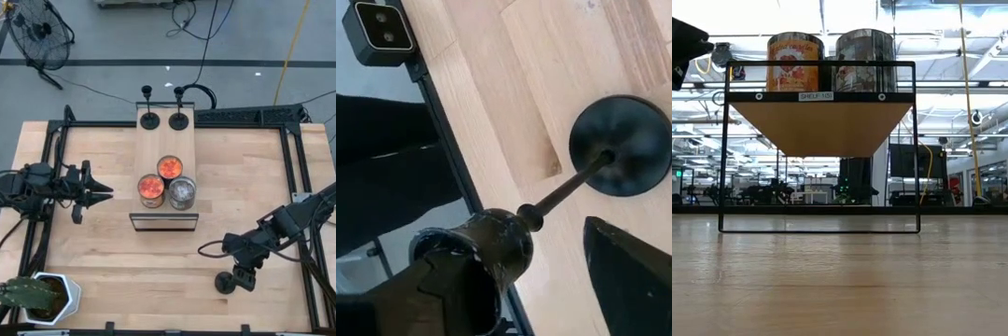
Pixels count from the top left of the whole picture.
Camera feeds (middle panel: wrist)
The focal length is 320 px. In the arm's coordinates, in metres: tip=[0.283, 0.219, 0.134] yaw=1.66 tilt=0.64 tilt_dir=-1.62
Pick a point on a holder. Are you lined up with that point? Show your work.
Holder: at (622, 146)
Spot straight below the gripper: (635, 162)
Gap right in the image ≈ -0.009 m
Gap up in the image ≈ 0.009 m
Image right, in the arm's axes = (cos(yaw), sin(yaw)) = (cos(1.66), sin(1.66)) = (-0.089, 0.996)
Image up, in the arm's axes = (-sin(yaw), cos(yaw)) = (-0.996, -0.089)
Move = gap right × image right + gap up × image up = -0.009 × (-0.089, 0.996) + 0.009 × (-0.996, -0.089) = (-0.008, -0.010) m
New position = tip + move = (0.283, 0.219) + (-0.008, -0.010) = (0.275, 0.209) m
Distance to move = √((-0.008)² + (-0.010)²) = 0.013 m
Lined up (within 0.02 m)? 0.013 < 0.02, so yes
